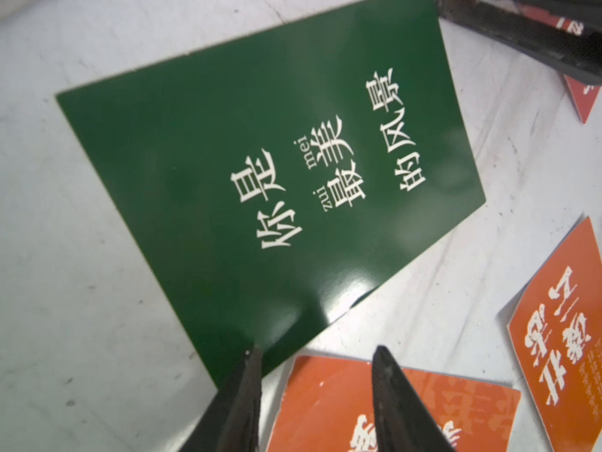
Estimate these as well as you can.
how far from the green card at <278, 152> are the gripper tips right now 6.5 centimeters, roughly.
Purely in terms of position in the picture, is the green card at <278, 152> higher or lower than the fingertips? The green card at <278, 152> is higher in the picture.
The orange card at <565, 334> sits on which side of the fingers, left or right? Right!
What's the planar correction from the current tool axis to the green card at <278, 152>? In the gripper frame, pointing the fingers straight at the green card at <278, 152> calls for a shift of 1.0 centimeters left and 5.5 centimeters up.
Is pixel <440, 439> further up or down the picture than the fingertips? Pixel <440, 439> is further down in the picture.
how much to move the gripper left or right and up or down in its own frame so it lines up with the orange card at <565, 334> The gripper should go 16.3 centimeters right and 6.9 centimeters down.
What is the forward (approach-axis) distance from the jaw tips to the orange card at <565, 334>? 6.4 centimeters forward.
